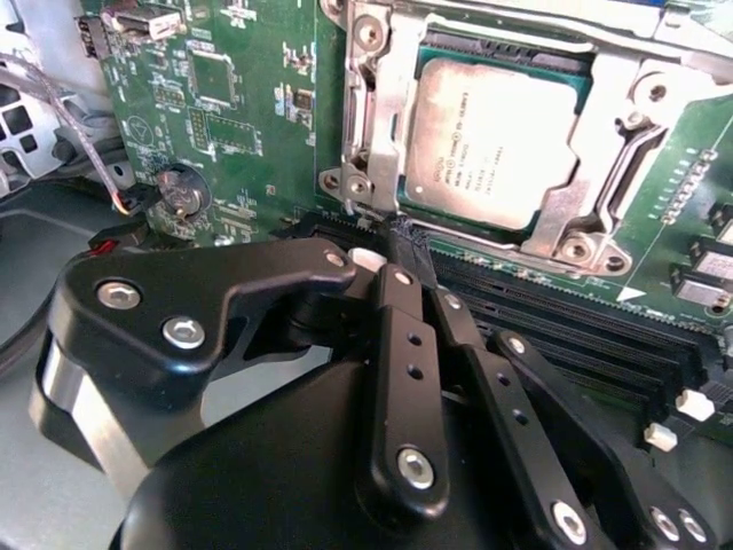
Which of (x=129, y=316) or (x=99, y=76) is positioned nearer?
(x=129, y=316)

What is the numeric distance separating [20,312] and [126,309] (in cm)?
16.5

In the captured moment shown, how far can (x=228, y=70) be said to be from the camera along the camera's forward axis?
0.481 ft

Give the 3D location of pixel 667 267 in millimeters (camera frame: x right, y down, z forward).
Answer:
(88, -1, 131)

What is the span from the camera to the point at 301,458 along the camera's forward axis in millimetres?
64

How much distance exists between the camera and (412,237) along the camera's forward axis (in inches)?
5.81

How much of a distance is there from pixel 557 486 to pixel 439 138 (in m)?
0.089

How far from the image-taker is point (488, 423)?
0.268ft

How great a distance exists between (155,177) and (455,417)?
0.546 ft

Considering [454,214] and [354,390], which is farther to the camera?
[454,214]

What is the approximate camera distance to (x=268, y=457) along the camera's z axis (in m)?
0.063

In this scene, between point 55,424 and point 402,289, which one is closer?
point 55,424

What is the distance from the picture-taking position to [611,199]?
4.72 inches

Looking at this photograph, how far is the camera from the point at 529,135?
0.115 meters

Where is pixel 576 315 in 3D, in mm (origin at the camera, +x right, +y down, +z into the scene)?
(69, 14, 148)

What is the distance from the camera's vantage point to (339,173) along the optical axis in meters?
0.154

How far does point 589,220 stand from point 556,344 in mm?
51

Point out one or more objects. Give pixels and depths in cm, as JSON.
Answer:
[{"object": "cpu", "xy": [493, 142], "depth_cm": 12.0}, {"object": "lever", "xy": [616, 175], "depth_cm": 11.6}, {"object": "board", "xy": [246, 138], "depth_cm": 16.1}, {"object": "cover", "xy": [384, 115], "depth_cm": 12.8}]
